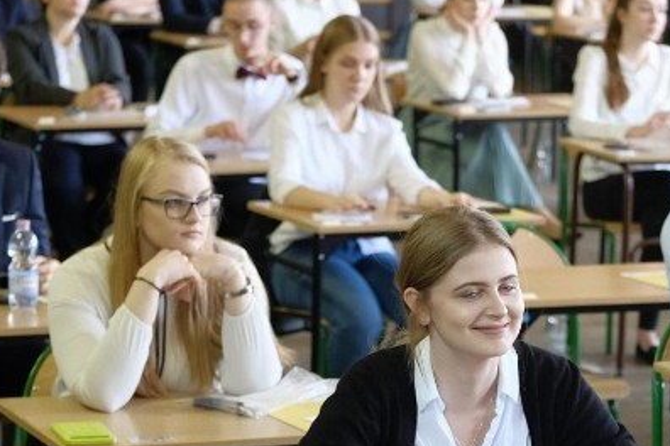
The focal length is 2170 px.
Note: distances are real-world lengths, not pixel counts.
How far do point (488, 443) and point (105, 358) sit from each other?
1002 mm

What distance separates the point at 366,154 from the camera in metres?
6.77

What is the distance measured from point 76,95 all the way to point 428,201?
91.1 inches

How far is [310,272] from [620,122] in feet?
6.99

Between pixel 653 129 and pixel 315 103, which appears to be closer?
pixel 315 103

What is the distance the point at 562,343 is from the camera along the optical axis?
7916 mm

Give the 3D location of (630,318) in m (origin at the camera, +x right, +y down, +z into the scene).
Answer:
(1.15, 0.37, 8.42)

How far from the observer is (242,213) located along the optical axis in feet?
25.3

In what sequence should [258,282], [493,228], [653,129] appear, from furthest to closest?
[653,129]
[258,282]
[493,228]

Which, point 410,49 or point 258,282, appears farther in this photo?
point 410,49

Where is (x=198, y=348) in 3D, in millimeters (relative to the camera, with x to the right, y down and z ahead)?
(-273, 253, 4388)

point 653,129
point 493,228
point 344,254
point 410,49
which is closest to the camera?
point 493,228

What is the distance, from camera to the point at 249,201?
6.92 meters

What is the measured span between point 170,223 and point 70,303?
0.87ft

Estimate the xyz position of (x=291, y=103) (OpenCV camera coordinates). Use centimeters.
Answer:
(-13, -37, 676)

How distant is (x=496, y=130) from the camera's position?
8951mm

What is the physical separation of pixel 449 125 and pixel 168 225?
16.7 feet

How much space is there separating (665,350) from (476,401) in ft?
5.44

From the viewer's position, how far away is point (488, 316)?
11.1 ft

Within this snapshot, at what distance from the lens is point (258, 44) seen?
8061mm

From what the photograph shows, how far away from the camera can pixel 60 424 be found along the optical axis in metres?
4.07

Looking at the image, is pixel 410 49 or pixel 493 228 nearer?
pixel 493 228

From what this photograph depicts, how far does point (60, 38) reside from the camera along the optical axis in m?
8.82
